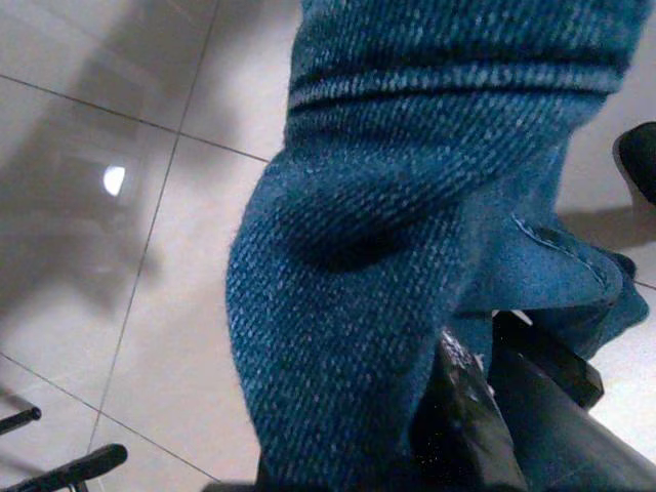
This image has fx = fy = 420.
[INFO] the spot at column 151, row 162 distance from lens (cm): 79.8
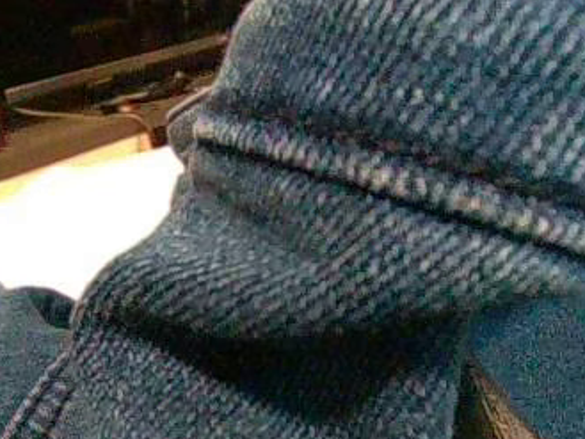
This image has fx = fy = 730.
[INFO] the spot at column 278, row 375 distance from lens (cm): 5.9
